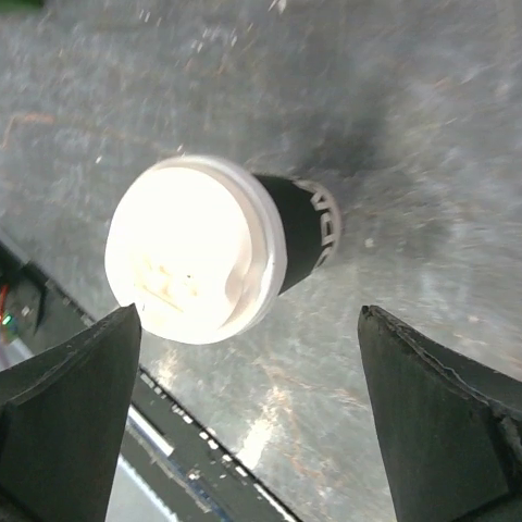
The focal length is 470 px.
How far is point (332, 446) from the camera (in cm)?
33.6
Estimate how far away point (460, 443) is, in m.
0.076
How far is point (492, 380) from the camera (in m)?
0.087
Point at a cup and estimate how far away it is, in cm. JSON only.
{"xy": [222, 233], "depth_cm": 20.0}
